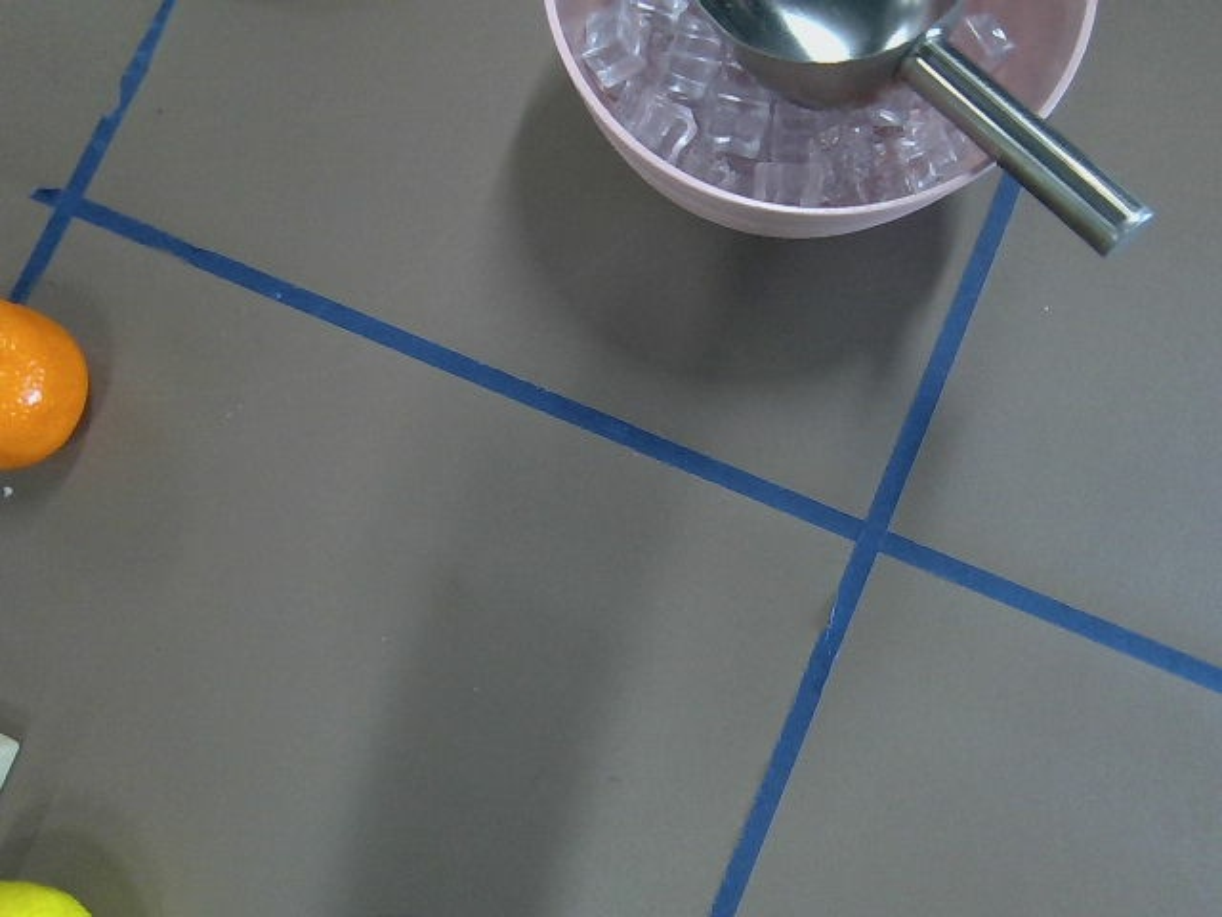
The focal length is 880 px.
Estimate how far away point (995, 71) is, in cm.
35.0
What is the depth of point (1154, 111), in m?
0.402
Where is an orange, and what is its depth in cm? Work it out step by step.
Location: (44, 373)
Opposite edges: (43, 316), (43, 457)
Span in the image = 457 - 316 = 141 px
Actual span ≈ 6.1 cm
Distance = focal length × actual span / span in the image = 880 × 6.1 / 141 = 38.1 cm
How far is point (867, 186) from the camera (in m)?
0.343
